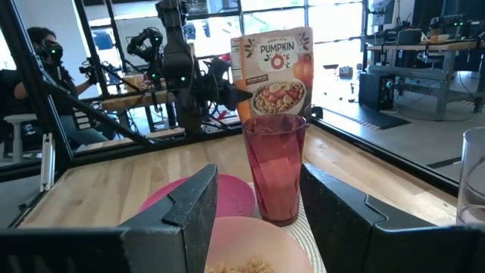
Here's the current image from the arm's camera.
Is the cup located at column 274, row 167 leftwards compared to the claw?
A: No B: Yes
A
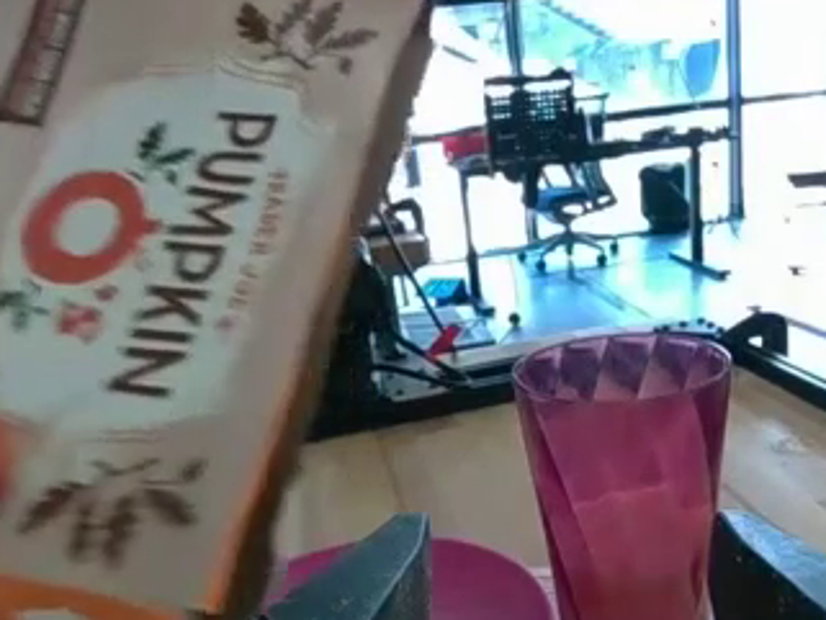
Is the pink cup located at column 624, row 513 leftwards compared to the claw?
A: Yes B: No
B
